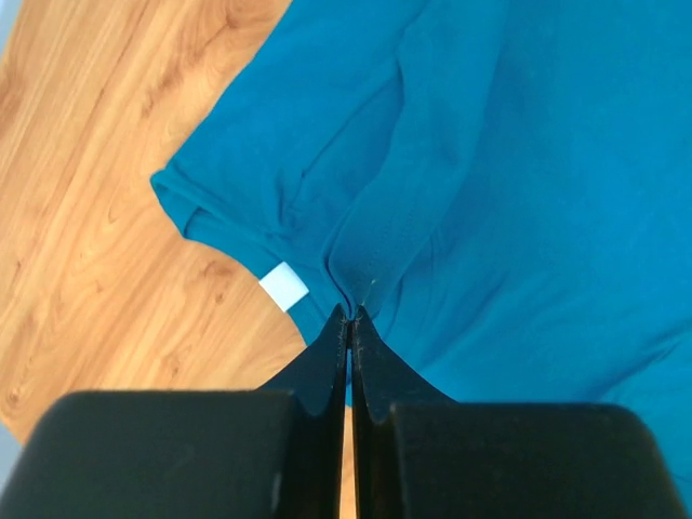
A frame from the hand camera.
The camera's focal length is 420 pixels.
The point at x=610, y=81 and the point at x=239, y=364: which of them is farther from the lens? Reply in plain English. The point at x=239, y=364, by depth.
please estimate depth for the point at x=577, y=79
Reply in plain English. Estimated at 205 mm.
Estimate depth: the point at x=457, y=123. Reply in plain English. Looks like 218 mm.
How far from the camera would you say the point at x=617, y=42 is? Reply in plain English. Around 198 mm.
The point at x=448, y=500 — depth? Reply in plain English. Somewhere near 29 mm.
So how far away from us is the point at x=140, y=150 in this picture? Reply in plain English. The point at x=140, y=150 sits about 295 mm away.
